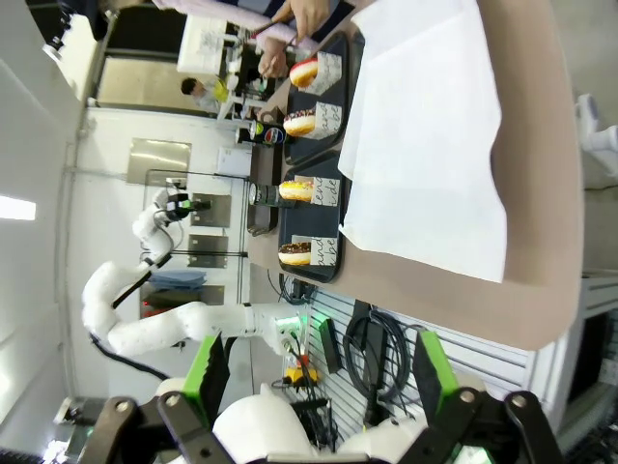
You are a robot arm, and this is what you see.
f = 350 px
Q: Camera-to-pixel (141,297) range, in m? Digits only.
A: 3.9
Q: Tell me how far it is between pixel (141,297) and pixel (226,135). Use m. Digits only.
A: 2.2
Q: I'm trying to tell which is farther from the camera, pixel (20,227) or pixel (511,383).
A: pixel (20,227)
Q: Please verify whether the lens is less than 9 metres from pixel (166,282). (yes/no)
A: yes
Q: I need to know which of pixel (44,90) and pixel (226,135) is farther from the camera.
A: pixel (226,135)
